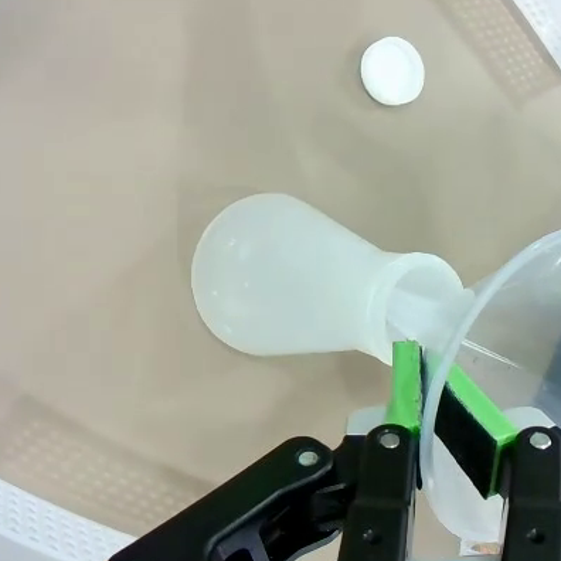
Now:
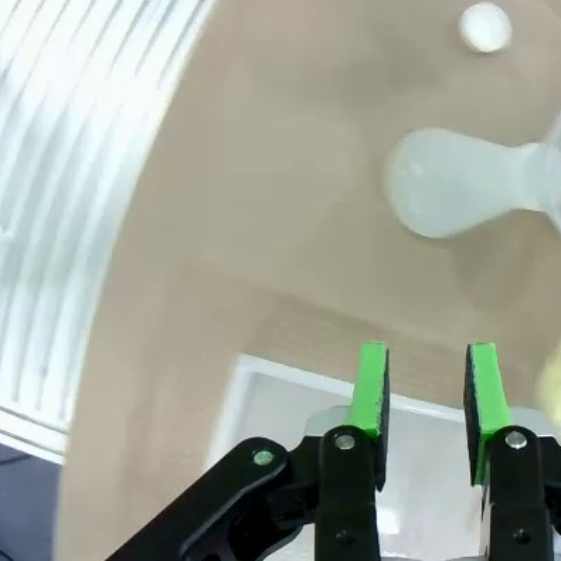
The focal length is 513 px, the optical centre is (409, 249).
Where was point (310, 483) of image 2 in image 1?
on the gripper
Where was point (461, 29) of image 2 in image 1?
[360, 67]
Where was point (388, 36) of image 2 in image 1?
[253, 50]
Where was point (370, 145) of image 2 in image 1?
[186, 201]
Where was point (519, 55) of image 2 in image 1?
[430, 117]
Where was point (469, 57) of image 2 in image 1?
[363, 106]
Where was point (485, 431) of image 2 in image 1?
on the gripper
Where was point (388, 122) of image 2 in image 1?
[221, 173]
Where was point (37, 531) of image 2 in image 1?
out of view
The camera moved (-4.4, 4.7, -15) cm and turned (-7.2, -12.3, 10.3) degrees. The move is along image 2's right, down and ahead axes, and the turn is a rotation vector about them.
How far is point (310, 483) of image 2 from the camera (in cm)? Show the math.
In image 1: it moves with the camera, so can't triangulate
Estimated depth ~ 9.7 cm
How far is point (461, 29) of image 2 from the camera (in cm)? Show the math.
In image 1: (360, 67)
Lens distortion: too large to triangulate
Estimated depth ~ 50.5 cm
